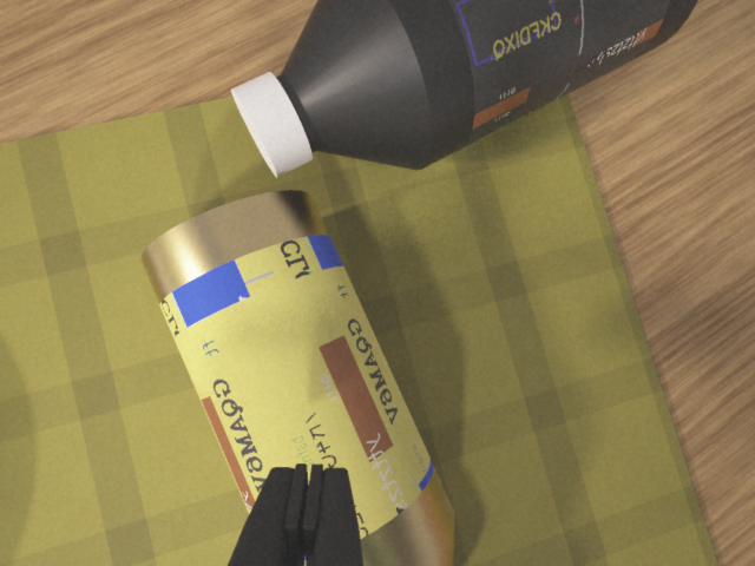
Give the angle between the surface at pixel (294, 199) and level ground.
50°
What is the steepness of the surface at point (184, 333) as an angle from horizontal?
49°
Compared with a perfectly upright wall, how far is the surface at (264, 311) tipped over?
85°
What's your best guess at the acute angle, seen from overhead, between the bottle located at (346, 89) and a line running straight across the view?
29°
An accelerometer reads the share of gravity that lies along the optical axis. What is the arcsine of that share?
81°
